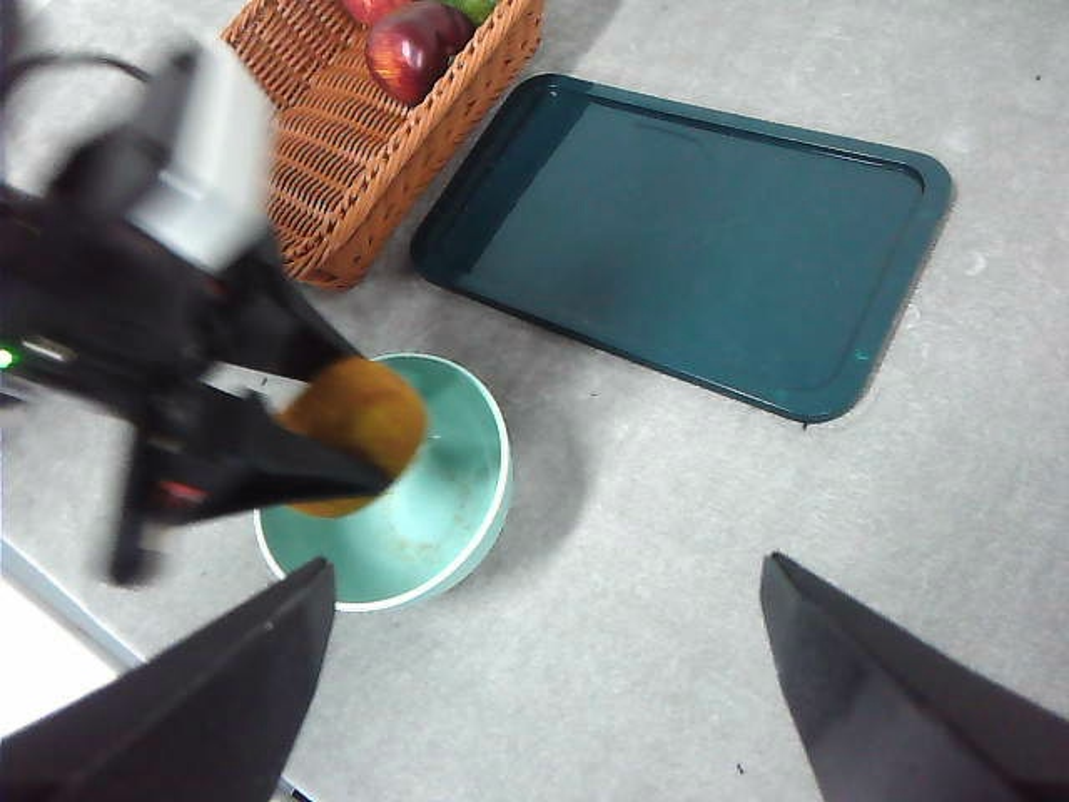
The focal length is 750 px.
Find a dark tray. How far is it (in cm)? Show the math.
Pixel: (683, 233)
Edge pixels: (475, 147), (904, 304)
Span in the image = √((904 − 475)² + (304 − 147)²) = 457 px
True span ≈ 26.9 cm
Distance from the camera = focal length × true span ÷ span in the image = 750 × 26.9 ÷ 457 = 44.1 cm
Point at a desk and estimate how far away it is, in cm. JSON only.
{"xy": [702, 550], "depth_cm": 34.0}
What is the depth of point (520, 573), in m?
0.355
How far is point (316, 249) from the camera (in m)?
0.395
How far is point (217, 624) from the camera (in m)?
0.097
